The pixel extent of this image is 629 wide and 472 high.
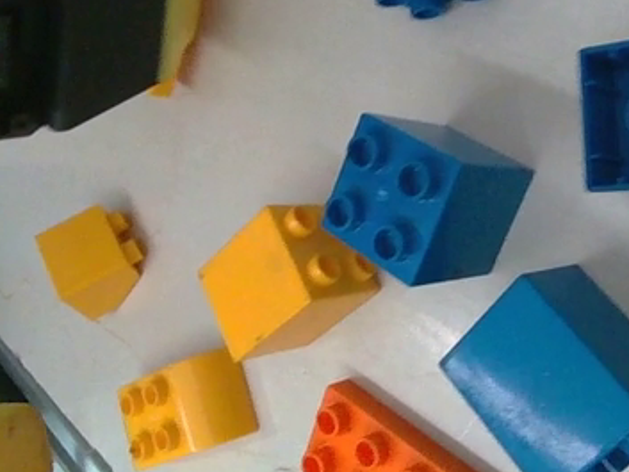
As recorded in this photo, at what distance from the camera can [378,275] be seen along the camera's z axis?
0.215m

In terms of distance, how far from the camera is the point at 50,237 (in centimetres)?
29.2

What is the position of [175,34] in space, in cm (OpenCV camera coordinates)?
(-4.5, -6.5, 22.8)

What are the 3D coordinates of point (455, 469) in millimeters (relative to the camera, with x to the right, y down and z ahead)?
(39, 64, 193)

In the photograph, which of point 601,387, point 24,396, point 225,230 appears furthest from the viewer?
point 24,396

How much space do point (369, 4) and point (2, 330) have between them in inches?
10.89

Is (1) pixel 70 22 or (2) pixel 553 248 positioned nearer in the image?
(2) pixel 553 248

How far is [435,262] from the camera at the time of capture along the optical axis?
16.4 centimetres

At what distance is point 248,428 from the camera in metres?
0.253

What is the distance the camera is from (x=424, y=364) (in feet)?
0.672

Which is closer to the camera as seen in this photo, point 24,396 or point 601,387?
point 601,387

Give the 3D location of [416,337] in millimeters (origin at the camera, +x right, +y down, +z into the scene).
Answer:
(30, 30, 207)

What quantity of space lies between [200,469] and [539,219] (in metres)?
0.169

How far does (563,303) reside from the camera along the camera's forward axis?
149mm

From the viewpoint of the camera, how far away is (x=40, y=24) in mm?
199

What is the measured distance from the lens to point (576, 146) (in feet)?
0.560

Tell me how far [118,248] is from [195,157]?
1.97 inches

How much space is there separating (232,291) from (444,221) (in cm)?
7.9

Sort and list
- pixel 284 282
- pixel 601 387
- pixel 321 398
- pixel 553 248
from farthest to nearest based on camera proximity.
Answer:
pixel 321 398 > pixel 284 282 > pixel 553 248 > pixel 601 387

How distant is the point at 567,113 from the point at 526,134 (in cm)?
1.2

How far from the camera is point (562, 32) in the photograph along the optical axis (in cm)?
17.2

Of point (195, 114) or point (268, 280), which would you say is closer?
point (268, 280)
